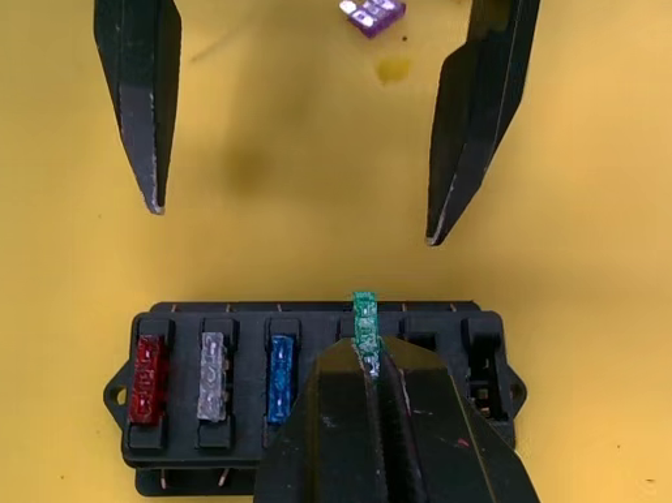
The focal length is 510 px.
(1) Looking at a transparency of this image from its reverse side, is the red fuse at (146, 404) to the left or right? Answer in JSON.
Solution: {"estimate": "right"}
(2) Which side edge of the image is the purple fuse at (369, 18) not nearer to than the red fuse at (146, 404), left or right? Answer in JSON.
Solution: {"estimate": "left"}
